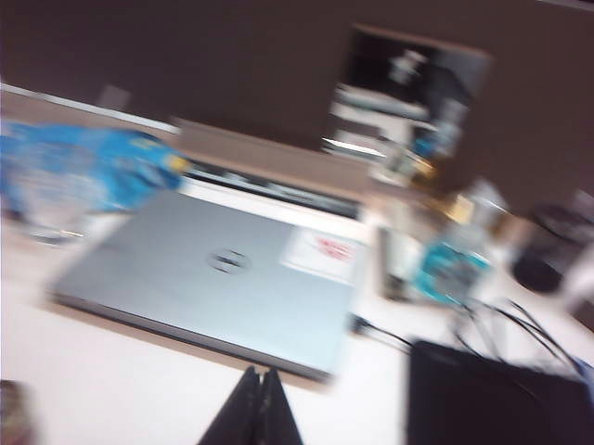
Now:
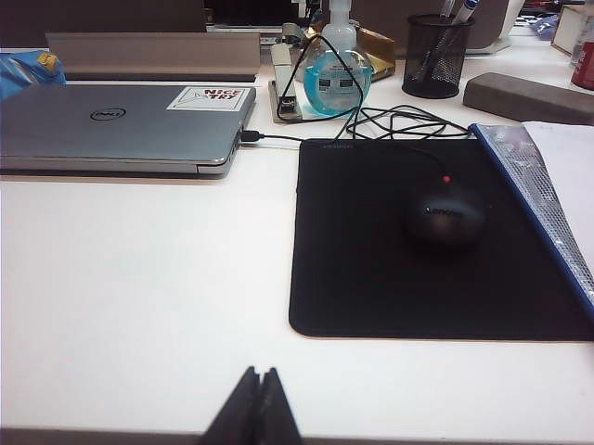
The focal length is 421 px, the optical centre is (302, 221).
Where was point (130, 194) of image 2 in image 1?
hidden
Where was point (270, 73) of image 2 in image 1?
[375, 207]
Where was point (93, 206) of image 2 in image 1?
[210, 401]
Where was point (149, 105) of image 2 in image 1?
[267, 254]
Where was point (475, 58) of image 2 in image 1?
hidden
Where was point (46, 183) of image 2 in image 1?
[167, 348]
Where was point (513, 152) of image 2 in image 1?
out of view
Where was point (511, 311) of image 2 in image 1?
out of view
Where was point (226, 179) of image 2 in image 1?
[335, 387]
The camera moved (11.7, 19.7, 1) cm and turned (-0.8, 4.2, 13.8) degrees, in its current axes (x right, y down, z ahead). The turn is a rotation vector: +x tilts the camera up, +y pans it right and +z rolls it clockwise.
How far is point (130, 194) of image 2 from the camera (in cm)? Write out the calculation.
Same point in image 1: hidden, so can't triangulate
Depth by eye ≈ 40.3 cm
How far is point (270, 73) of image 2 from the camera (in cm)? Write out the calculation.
Same point in image 1: (375, 207)
Lens distortion: small
Corrected for the turn = (375, 207) rotated by (0.8, -4.2, -13.8) degrees = (338, 188)
Parallax in y = 188 - 73 = 115 px
Pixels from centre = 188 - 221 = -33 px
Depth = (focal length × move down - pixels from centre × move ahead) / parallax = (421 × 19.7 - (-33) × 1) / 115 = (8293.7 - (-33)) / 115 = 8326.7 / 115 = 72.4 cm
